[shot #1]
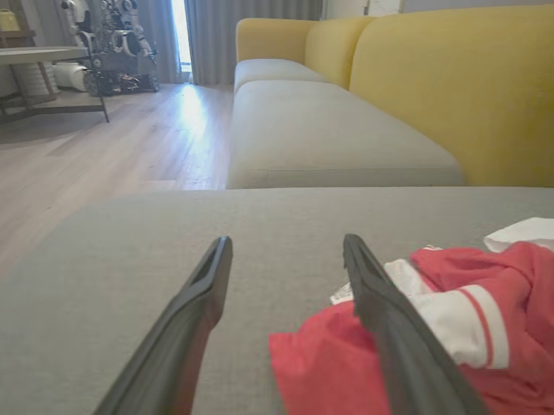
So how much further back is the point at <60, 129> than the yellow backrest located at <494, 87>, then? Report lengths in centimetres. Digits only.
122.0
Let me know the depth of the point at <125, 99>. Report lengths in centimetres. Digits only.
265.5
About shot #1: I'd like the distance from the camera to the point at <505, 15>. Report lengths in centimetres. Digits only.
63.8
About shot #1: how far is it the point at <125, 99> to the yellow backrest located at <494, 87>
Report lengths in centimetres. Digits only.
287.1
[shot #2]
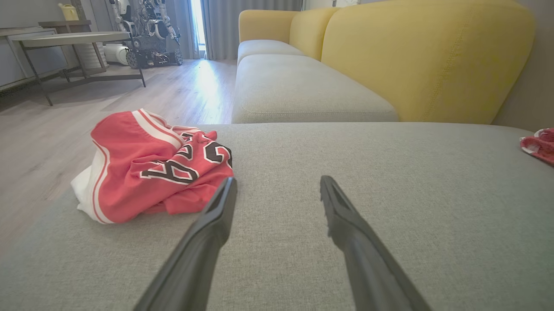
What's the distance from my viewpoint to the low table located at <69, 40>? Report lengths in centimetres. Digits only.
143.0
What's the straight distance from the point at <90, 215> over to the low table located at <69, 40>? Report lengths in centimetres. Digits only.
201.1
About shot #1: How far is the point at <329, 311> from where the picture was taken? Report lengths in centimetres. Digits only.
19.1
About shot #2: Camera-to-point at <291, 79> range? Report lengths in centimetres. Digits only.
85.4
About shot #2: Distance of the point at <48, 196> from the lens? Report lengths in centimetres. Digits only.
77.7
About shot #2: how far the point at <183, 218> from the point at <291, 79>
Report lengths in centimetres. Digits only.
75.1
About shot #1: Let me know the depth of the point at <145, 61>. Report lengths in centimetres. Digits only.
294.1
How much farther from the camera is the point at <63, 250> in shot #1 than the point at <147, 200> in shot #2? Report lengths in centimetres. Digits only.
10.2
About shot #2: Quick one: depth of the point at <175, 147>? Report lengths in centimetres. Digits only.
25.6
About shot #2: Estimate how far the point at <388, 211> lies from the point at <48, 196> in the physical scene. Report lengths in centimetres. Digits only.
115.1
